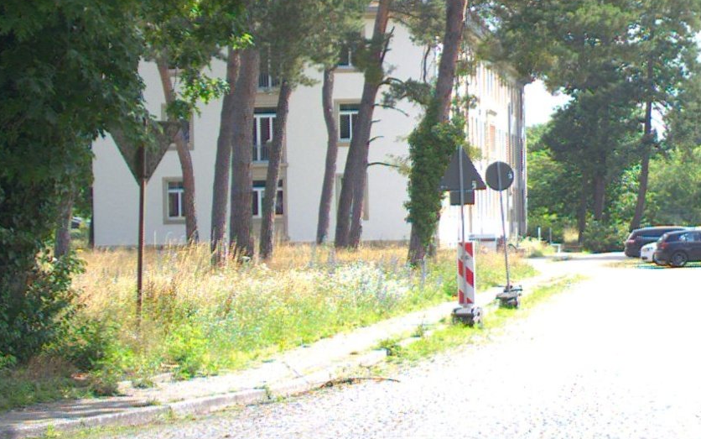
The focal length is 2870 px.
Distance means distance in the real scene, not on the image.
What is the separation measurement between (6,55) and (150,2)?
206cm

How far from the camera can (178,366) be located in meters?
29.6

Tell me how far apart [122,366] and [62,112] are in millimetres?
2953

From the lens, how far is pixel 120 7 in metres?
25.3

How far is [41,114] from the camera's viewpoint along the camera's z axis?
2740cm

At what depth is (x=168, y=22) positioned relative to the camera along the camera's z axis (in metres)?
26.5

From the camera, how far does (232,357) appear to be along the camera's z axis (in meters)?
31.4

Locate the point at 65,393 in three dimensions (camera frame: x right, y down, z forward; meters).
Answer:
(-2.59, 1.57, 26.31)

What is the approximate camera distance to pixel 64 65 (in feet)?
87.3

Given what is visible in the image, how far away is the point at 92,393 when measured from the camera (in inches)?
1057

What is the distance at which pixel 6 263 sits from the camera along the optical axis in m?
27.9

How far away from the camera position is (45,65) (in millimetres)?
27124

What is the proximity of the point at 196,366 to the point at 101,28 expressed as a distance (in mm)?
4548

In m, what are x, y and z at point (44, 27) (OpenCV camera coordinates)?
(-2.66, -1.67, 25.28)

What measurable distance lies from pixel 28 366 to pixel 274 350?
8.51m

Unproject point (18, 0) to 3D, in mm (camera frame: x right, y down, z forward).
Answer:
(-2917, -1906, 25464)
